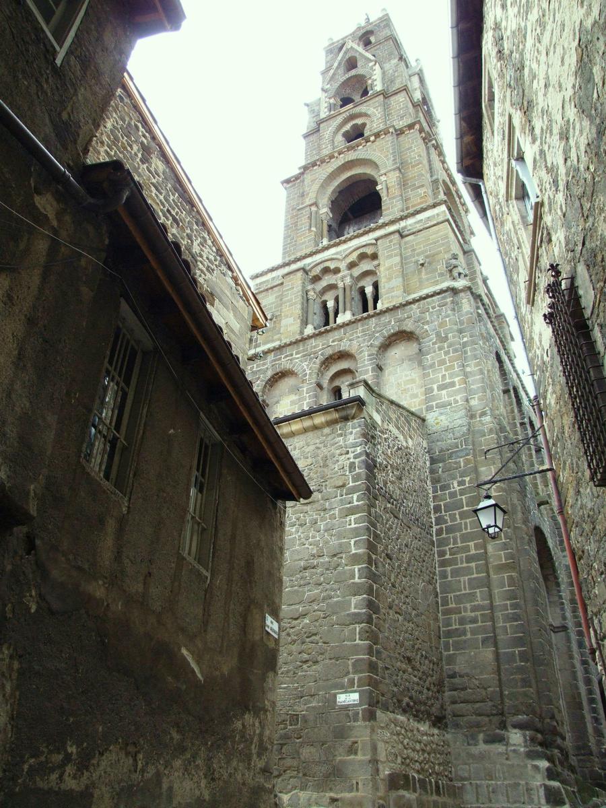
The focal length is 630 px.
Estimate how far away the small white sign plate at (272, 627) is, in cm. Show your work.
Endpoints: (266, 613), (278, 639)
Physical span ≈ 30.5 cm
Span in pixels = sqrt((278 - 266)^2 + (639 - 613)^2) = 29 px
Depth = focal length * physical span / span in pixels = 630 * 30.5 / 29 = 662.6 cm
